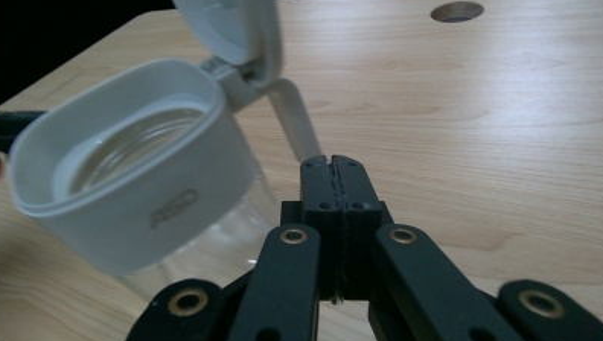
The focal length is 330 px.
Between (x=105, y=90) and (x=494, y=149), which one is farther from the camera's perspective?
(x=494, y=149)

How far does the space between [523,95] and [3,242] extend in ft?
1.278

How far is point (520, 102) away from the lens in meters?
0.221

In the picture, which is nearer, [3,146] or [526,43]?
[3,146]

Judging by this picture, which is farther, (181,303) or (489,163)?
(489,163)

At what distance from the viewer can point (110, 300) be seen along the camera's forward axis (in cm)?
18.9

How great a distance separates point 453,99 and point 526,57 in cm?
7.6

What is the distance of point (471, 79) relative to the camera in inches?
9.85

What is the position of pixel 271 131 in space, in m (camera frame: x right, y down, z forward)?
(-0.024, -0.031, 0.264)

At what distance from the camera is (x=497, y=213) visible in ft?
0.556

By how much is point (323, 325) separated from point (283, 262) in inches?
4.06

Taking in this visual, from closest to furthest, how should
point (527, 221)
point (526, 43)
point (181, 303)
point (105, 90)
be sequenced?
1. point (181, 303)
2. point (105, 90)
3. point (527, 221)
4. point (526, 43)

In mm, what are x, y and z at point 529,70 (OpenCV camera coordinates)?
(169, -74, 242)

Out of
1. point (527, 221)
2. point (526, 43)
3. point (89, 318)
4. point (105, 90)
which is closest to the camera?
point (105, 90)

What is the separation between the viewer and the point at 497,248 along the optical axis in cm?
15.7

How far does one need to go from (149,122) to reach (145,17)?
0.550 m

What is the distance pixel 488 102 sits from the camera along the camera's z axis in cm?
22.8

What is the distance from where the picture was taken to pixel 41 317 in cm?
19.2

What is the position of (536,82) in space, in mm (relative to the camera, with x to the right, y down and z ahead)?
(166, -62, 230)

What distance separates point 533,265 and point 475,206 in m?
0.038

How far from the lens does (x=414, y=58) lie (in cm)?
28.9

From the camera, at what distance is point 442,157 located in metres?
0.204

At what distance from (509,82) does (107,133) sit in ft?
0.847
